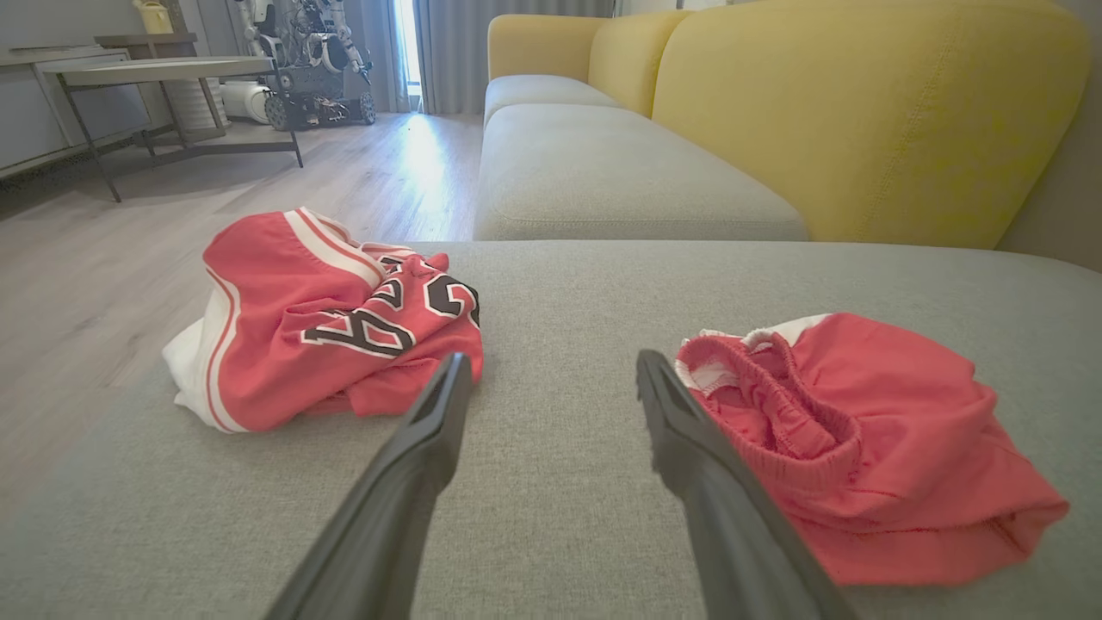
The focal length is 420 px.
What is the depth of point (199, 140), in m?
2.415
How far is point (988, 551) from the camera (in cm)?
18.3
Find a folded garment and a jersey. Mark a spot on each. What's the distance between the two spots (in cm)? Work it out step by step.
Folded garment: at (862, 438), depth ≈ 19.7 cm
Jersey: at (318, 319), depth ≈ 23.0 cm
Offset in the image plane ≈ 28.3 cm
Depth offset = 23.0 − 19.7 = 3.3 cm
Total distance = √(offset in the image plane² + depth offset²) = √(28.3² + 3.3²) = 28.5 cm
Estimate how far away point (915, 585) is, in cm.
18.7
